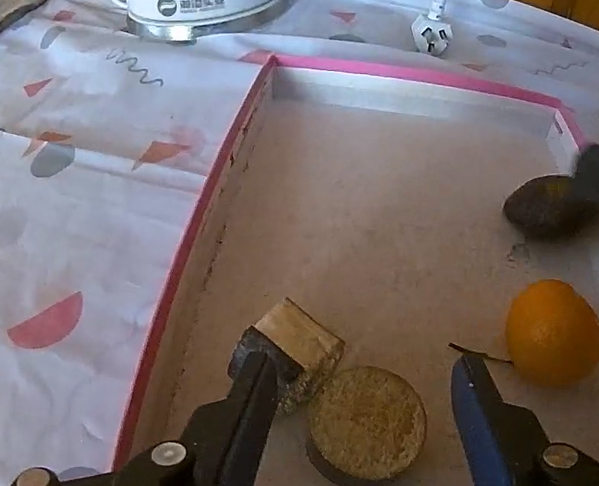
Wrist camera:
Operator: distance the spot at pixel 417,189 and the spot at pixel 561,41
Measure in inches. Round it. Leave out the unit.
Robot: 12
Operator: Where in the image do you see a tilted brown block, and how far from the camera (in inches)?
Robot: 301,345, 6 inches
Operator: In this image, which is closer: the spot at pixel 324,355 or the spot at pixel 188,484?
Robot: spot at pixel 188,484
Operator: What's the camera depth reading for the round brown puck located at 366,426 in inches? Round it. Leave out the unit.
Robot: 5
